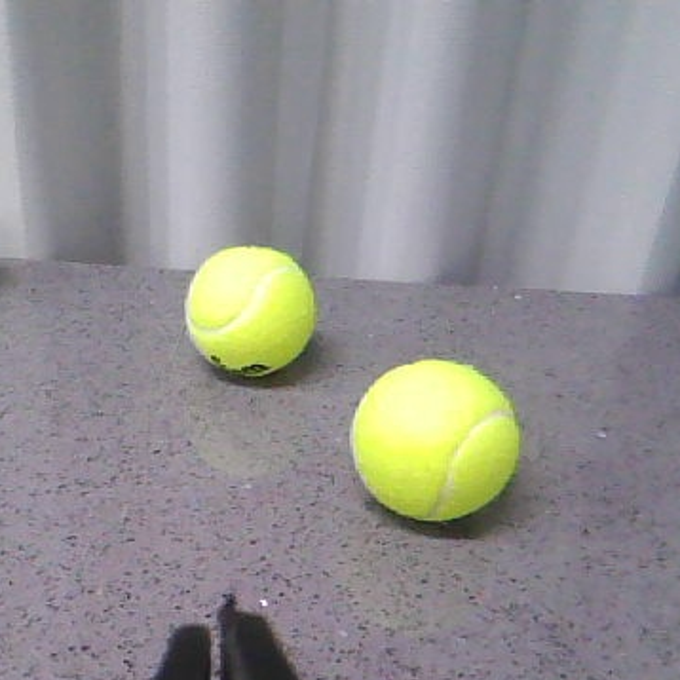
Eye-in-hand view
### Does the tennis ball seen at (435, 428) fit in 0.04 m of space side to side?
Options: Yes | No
No

